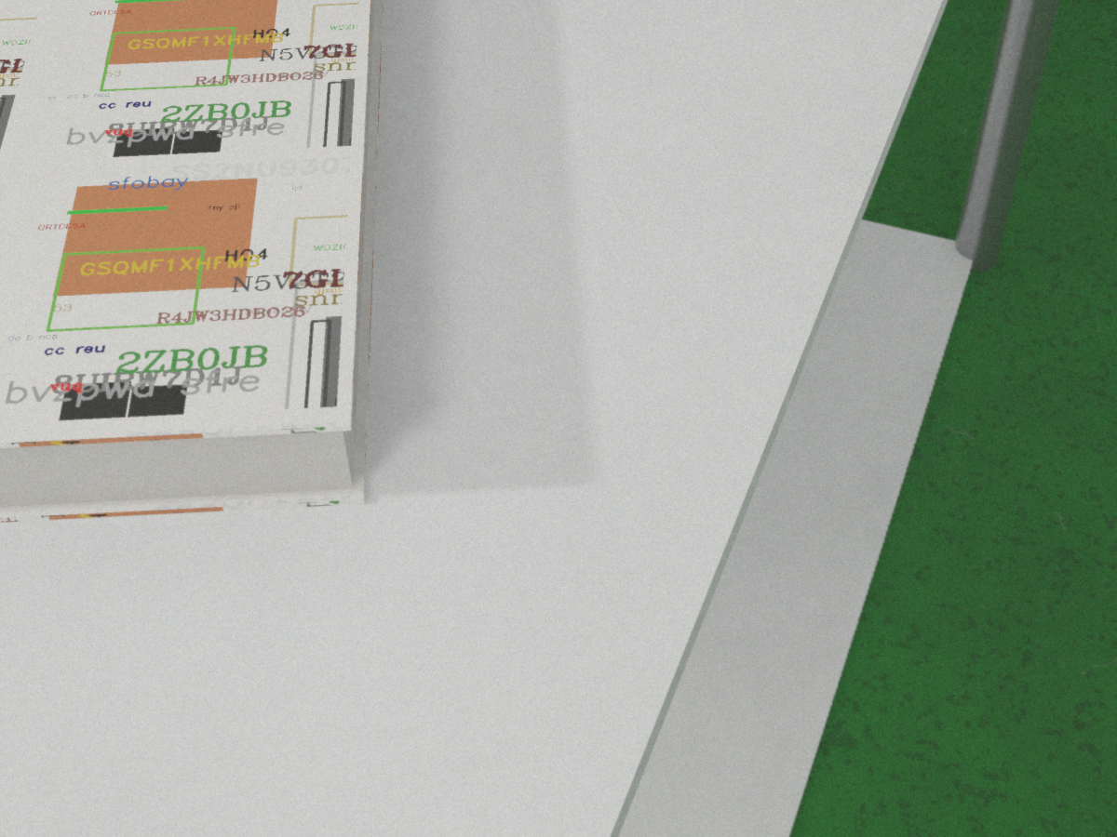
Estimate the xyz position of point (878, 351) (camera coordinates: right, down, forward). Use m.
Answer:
(0.130, -0.027, 0.668)

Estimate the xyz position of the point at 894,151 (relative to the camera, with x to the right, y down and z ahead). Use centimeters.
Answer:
(15.5, -12.4, 76.0)

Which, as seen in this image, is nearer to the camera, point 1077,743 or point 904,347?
point 1077,743

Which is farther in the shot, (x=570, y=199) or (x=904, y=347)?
(x=904, y=347)

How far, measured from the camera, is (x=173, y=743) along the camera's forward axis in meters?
0.203

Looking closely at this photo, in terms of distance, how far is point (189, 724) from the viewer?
0.672 ft

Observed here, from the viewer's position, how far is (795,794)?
1.758ft

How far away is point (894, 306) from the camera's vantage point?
0.685 m

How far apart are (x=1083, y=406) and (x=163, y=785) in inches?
20.60

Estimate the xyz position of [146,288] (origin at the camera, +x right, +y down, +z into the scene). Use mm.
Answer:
(-58, -18, 234)

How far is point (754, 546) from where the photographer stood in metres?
0.603

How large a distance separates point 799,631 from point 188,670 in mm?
393

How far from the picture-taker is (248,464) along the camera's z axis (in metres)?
0.223

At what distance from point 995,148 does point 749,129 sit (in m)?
0.407

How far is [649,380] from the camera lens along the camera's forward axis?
242 mm

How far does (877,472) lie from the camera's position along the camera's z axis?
62.5cm

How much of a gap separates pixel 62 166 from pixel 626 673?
4.67 inches

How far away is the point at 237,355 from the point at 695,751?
35.5 centimetres

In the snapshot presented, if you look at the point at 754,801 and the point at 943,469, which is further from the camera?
the point at 943,469

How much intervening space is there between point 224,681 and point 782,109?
0.140 m

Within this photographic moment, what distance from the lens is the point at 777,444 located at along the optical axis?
63.6cm

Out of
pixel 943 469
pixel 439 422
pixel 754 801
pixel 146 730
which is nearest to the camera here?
pixel 146 730

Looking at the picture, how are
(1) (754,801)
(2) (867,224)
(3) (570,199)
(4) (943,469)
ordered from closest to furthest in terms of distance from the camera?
(3) (570,199), (1) (754,801), (4) (943,469), (2) (867,224)
